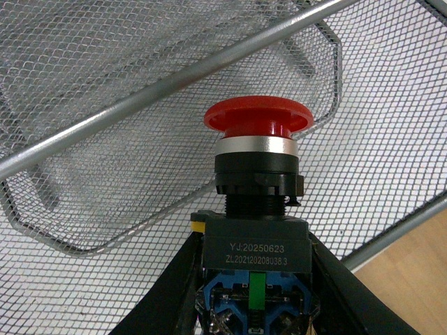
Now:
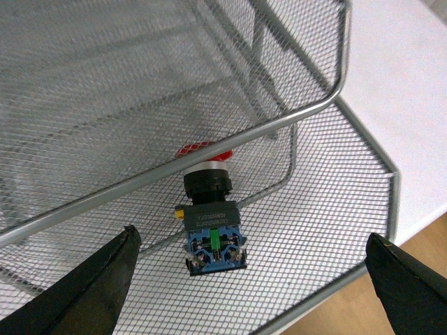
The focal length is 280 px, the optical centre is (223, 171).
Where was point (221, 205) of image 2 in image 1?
moved
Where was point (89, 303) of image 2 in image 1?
on the gripper
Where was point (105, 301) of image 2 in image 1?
on the gripper
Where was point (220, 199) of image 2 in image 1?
moved
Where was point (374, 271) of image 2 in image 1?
on the gripper
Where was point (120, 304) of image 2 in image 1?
on the gripper
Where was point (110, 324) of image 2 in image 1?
on the gripper
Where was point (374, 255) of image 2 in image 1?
on the gripper
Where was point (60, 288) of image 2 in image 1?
on the gripper
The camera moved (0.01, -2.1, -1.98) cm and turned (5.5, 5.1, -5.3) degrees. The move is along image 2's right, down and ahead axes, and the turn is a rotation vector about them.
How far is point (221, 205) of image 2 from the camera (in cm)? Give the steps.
Match in image 1: it moved, so can't triangulate
Depth ≈ 17.1 cm
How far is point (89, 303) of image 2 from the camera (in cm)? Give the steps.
Match in image 1: it moves with the camera, so can't triangulate
Depth ≈ 7.2 cm
